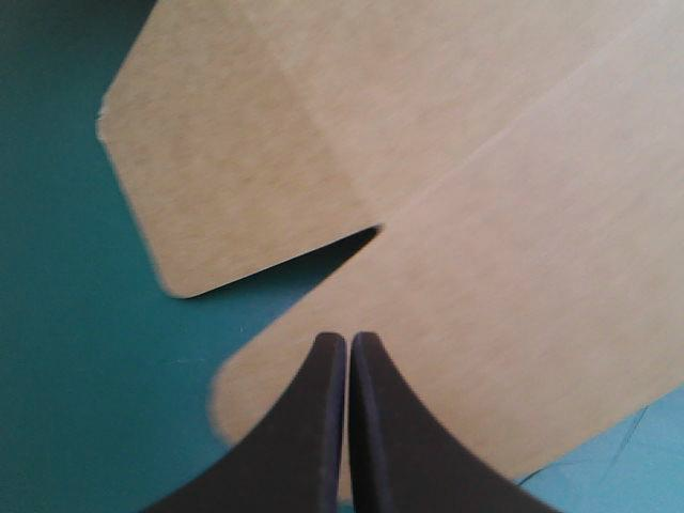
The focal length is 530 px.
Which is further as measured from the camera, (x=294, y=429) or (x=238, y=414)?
(x=238, y=414)

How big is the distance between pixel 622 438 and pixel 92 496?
0.202 meters

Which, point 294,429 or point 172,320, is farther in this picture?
point 172,320

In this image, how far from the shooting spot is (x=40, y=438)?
0.215m

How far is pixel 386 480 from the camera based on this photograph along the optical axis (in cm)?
6.6

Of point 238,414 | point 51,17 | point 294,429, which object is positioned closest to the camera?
point 294,429

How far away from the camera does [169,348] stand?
0.224 meters

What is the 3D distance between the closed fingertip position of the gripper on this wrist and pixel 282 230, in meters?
0.117

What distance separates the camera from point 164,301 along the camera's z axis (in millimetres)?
232

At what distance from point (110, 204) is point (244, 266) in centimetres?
7.5

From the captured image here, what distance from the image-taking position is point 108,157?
0.872 ft

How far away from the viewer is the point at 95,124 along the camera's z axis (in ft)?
0.890

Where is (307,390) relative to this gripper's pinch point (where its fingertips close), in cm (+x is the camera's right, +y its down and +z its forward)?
(-0.7, -0.5, -3.1)

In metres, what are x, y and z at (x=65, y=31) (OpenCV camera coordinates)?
(-0.152, -0.110, 0.294)

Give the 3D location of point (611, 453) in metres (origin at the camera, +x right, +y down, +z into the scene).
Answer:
(0.099, 0.081, 0.195)

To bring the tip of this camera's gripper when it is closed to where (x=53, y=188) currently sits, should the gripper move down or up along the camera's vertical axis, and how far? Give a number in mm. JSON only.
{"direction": "up", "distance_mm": 53}

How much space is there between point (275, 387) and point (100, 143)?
0.154 m

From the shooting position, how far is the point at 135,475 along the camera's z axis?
0.680ft

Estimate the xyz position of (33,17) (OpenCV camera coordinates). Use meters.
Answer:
(-0.172, -0.120, 0.299)

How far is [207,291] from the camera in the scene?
0.768 ft

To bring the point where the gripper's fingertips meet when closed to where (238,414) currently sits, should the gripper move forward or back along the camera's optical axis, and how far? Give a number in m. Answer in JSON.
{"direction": "forward", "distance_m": 0.087}

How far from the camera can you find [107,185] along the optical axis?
0.256m

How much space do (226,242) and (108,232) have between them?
5.7 cm

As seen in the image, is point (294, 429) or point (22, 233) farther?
point (22, 233)

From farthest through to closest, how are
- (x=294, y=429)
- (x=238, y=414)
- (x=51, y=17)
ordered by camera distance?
(x=51, y=17)
(x=238, y=414)
(x=294, y=429)

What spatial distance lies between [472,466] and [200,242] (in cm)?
19.0
